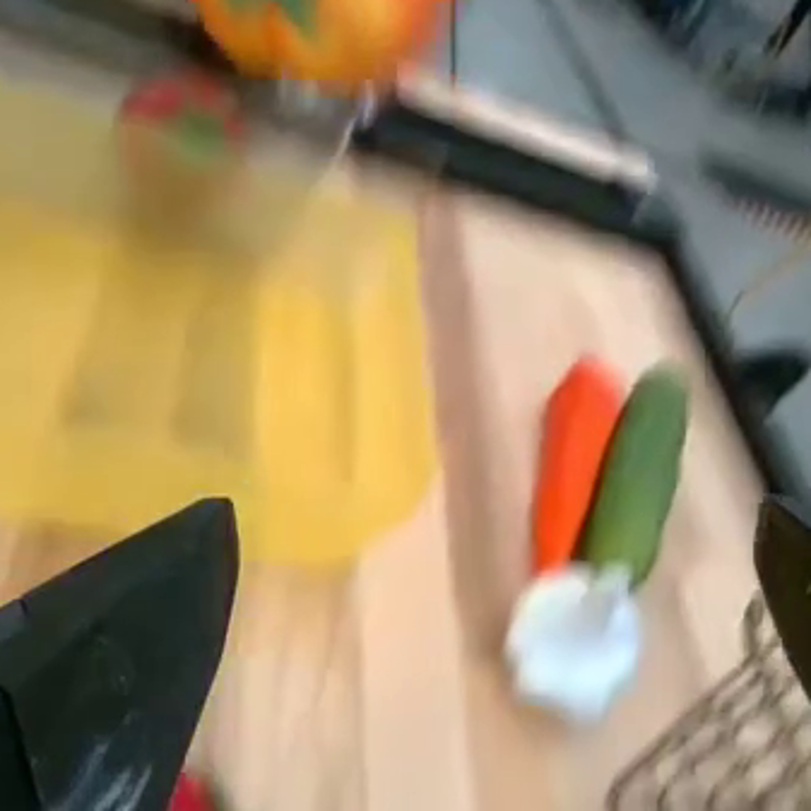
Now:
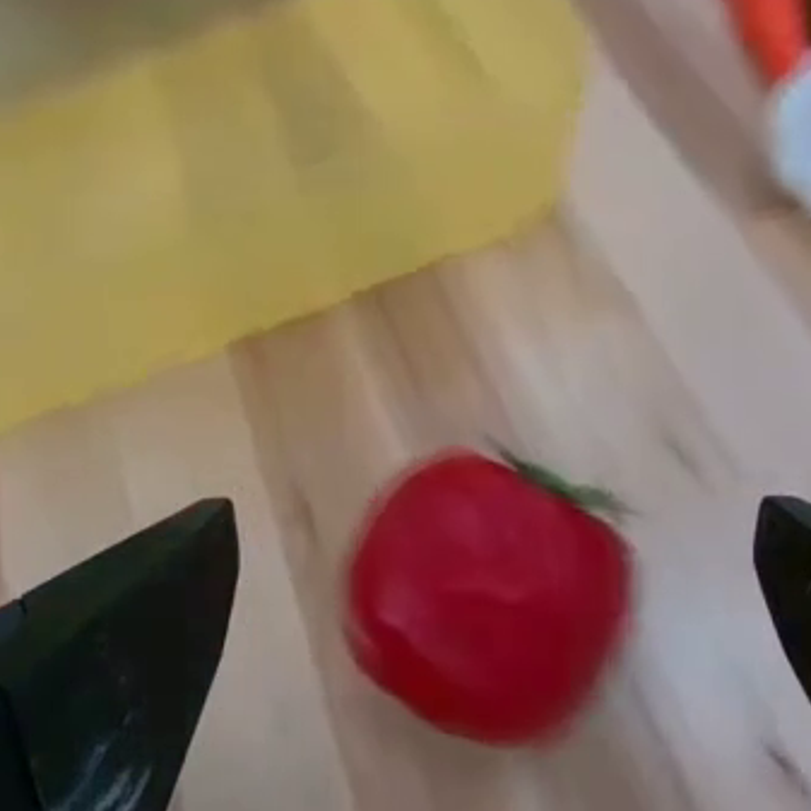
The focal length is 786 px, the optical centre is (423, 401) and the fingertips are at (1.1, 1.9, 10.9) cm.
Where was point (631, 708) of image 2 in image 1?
out of view
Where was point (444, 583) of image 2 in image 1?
out of view
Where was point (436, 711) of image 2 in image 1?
out of view
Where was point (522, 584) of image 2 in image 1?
out of view
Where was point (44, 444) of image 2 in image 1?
out of view
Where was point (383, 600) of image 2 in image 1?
out of view
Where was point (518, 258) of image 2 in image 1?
[296, 592]
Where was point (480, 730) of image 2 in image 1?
out of view
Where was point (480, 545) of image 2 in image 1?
out of view
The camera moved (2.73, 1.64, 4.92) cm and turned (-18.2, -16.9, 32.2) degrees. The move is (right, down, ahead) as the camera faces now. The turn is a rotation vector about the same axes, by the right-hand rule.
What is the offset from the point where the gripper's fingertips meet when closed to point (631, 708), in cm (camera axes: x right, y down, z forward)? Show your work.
Match in image 1: out of view, so can't triangulate
Estimated depth ≈ 19.9 cm
Right of the camera = (x − centre x) × depth ÷ focal length = (631 − 423) × 19.9 ÷ 786 = 5.3 cm
Down from the camera = (y − centre y) × depth ÷ focal length = (708 − 401) × 19.9 ÷ 786 = 7.8 cm
Offset = (right, down, depth) − fingertips = (5.3, 7.8, 19.9) − (1.1, 1.9, 10.9) = (4.2, 5.9, 9.0) cm
If I closed now, would that point be between the fingertips? no
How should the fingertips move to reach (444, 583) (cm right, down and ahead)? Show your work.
Match in image 1: out of view, so can't triangulate
Estimated depth ≈ 16.3 cm
Right of the camera = (x − centre x) × depth ÷ focal length = (444 − 423) × 16.3 ÷ 786 = 0.4 cm
Down from the camera = (y − centre y) × depth ÷ focal length = (583 − 401) × 16.3 ÷ 786 = 3.8 cm
Offset = (right, down, depth) − fingertips = (0.4, 3.8, 16.3) − (1.1, 1.9, 10.9) = (-0.7, 1.9, 5.4) cm
If I closed now, would that point be between the fingertips? no
